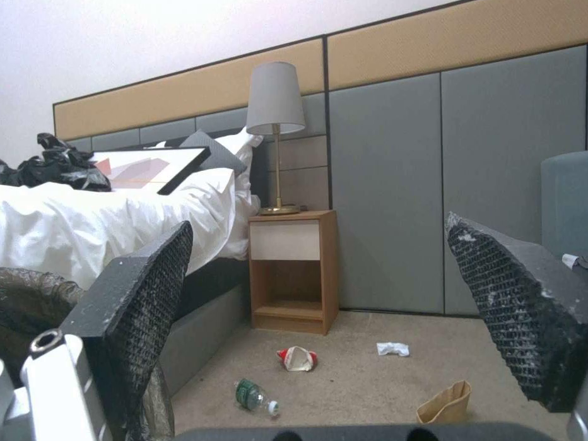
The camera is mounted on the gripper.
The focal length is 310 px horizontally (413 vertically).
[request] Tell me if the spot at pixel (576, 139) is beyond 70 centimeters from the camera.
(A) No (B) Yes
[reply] B
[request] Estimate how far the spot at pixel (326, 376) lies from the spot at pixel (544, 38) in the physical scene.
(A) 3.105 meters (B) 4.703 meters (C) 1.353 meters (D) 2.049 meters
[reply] C
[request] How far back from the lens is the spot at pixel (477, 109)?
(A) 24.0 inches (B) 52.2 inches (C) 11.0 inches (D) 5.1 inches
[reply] B
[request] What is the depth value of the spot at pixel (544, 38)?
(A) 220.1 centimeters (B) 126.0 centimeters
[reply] B
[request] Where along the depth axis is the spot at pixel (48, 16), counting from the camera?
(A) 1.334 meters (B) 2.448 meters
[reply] B
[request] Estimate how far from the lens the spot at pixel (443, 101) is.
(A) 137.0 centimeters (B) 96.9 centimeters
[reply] A
